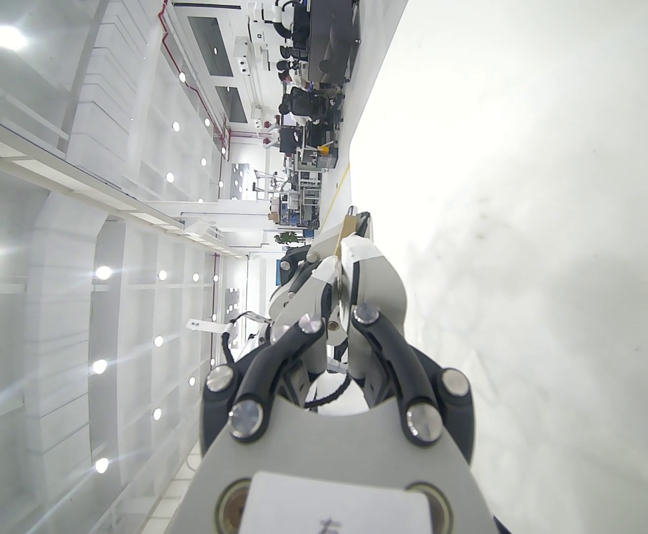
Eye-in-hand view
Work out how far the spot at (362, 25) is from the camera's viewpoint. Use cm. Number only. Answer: 335.3
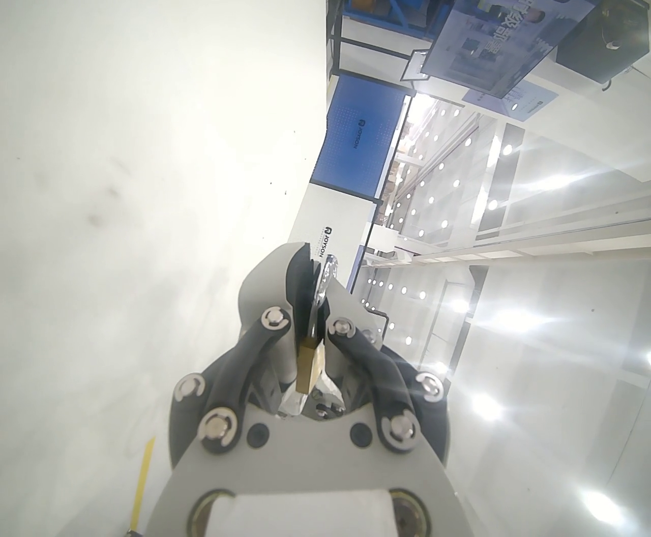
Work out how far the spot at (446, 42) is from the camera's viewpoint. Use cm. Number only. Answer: 181.3
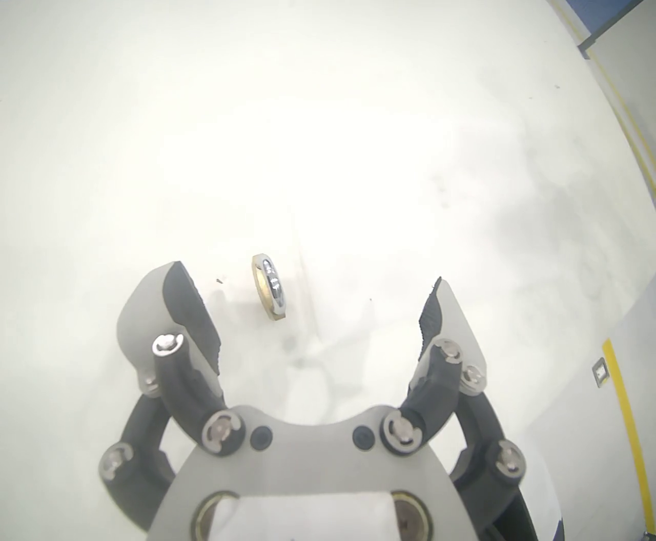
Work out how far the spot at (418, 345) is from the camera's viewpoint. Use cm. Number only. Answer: 21.4
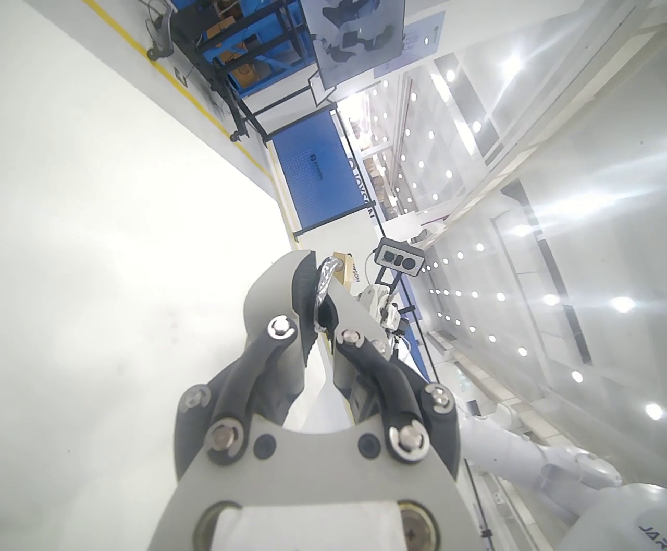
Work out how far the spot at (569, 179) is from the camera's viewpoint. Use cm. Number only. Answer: 359.0
